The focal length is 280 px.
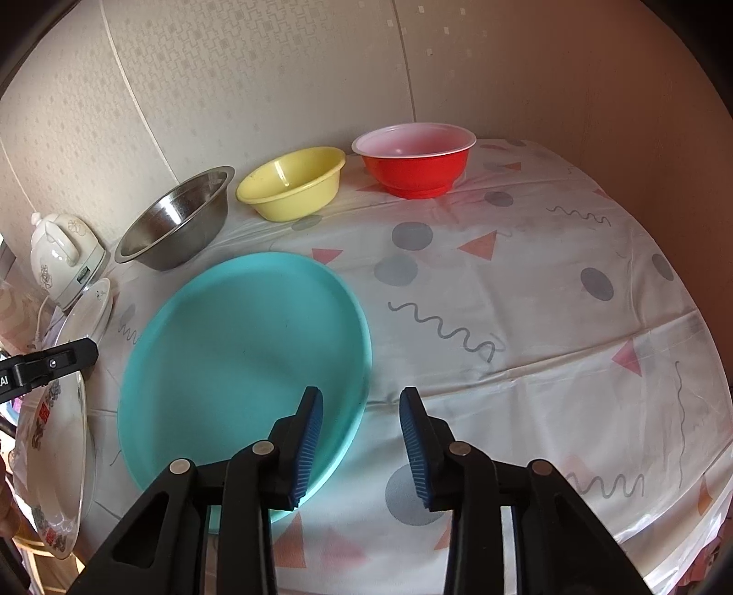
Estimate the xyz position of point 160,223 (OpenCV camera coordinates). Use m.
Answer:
(-0.271, -0.129, 0.294)

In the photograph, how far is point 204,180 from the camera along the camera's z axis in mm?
291

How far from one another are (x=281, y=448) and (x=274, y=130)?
0.421 metres

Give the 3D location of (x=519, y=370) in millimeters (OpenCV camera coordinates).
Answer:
(85, 28, 132)

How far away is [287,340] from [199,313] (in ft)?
0.302

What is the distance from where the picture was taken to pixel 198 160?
1.119 feet

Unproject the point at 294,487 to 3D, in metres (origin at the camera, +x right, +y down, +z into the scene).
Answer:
(-0.018, 0.046, 0.066)

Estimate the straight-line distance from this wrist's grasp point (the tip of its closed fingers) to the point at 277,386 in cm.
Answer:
5.3

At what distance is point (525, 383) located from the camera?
12.7cm

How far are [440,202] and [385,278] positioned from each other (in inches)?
4.13

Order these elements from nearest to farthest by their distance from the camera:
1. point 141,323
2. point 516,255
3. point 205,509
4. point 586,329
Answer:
1. point 205,509
2. point 586,329
3. point 516,255
4. point 141,323

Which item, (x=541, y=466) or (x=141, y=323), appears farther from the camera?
(x=141, y=323)

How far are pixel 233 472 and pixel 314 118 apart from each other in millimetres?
427

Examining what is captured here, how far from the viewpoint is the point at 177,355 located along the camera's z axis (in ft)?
0.593

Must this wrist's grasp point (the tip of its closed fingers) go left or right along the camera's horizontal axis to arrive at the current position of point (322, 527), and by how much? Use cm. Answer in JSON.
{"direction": "left", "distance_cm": 1.9}

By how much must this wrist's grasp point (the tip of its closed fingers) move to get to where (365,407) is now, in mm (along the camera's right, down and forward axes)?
(1, 6, 1)

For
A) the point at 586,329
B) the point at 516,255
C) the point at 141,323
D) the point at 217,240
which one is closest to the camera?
the point at 586,329

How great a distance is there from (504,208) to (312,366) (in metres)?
0.205

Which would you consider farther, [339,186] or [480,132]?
[480,132]

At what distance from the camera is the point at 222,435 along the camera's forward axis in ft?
0.455

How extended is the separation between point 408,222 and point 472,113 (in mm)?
300

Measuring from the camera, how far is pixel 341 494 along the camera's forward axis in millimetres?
115

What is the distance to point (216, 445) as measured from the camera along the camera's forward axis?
13.5 centimetres

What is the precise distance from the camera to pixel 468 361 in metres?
0.142

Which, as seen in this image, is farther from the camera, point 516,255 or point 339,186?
point 339,186

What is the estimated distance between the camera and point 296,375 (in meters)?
0.154

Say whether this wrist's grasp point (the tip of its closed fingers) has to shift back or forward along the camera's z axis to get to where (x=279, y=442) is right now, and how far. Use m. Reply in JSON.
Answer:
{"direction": "back", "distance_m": 0.049}
